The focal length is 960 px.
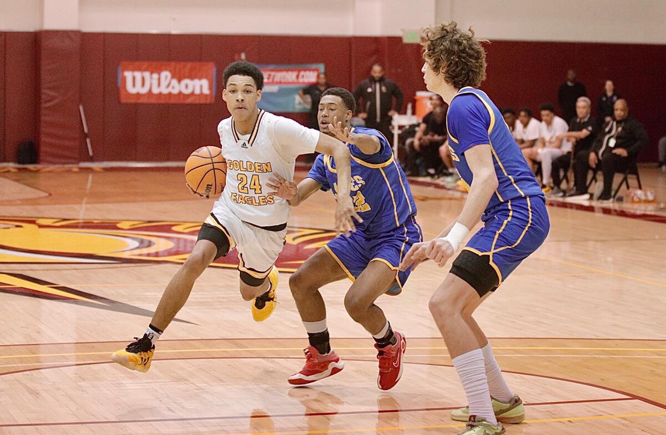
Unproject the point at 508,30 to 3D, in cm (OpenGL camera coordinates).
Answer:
(396, 423, -2169)

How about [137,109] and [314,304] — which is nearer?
[314,304]

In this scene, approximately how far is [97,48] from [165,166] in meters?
2.78

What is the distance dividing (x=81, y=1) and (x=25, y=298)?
13.6 metres

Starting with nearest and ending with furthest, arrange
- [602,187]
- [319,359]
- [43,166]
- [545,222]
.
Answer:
[545,222], [319,359], [602,187], [43,166]

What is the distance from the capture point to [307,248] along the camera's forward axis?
9.86 m

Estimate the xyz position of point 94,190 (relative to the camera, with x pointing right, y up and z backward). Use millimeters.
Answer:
(-3826, 436, -15406)

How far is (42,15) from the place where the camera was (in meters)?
19.6

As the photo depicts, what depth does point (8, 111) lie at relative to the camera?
64.0 feet

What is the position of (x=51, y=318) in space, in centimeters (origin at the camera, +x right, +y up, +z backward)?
(-195, -70, -666)

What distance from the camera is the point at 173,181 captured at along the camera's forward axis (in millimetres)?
17312

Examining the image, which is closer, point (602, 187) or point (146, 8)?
point (602, 187)

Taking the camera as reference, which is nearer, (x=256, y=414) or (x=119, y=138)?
(x=256, y=414)

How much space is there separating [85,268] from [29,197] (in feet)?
19.5

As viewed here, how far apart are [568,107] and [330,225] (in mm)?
10667

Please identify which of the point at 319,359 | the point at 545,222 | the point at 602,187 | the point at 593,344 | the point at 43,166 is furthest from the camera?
the point at 43,166

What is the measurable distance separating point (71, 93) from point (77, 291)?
42.0ft

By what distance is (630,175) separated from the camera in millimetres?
19109

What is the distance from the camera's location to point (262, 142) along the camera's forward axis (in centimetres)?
541

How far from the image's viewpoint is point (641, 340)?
6344mm

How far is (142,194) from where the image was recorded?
14977mm

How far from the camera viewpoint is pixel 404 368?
5598 millimetres

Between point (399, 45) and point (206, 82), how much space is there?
13.7ft
